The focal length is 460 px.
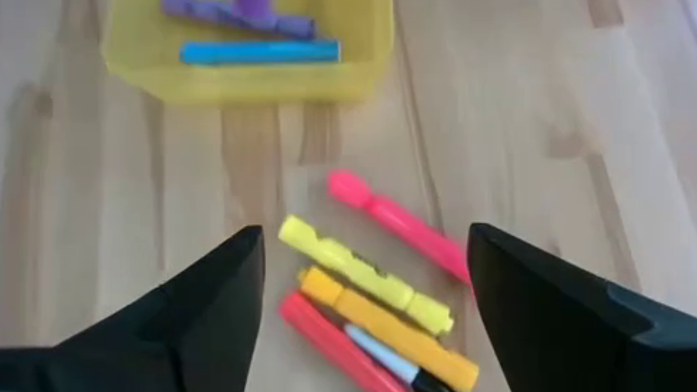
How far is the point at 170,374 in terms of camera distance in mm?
58

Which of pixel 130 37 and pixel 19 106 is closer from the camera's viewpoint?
pixel 130 37

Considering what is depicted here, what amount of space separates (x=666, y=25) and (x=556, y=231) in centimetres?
18.1

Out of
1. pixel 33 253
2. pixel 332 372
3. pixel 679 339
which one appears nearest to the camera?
pixel 679 339

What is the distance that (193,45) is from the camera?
13.14 inches

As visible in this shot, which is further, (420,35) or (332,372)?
(420,35)

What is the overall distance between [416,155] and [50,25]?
0.317 metres

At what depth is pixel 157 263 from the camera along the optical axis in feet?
1.031

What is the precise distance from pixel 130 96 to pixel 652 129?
37.8 centimetres

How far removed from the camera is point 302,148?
0.330 m

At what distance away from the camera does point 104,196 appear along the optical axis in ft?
1.074

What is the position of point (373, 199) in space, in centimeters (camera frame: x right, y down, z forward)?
(1.6, 0.2, 30.6)

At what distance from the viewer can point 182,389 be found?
0.061 meters

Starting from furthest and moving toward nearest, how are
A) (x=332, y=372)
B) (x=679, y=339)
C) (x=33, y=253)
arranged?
(x=33, y=253) > (x=332, y=372) > (x=679, y=339)

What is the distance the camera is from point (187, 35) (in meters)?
0.353

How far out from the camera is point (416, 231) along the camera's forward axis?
298 millimetres

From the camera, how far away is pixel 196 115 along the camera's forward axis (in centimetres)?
34.0

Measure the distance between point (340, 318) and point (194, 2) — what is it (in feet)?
0.840

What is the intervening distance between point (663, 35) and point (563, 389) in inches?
14.23

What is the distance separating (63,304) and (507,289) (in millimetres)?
318

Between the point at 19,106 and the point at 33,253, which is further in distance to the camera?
the point at 19,106

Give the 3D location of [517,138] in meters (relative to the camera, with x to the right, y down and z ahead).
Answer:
(0.117, -0.041, 0.325)

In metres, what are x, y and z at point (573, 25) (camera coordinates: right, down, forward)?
(0.168, -0.128, 0.345)
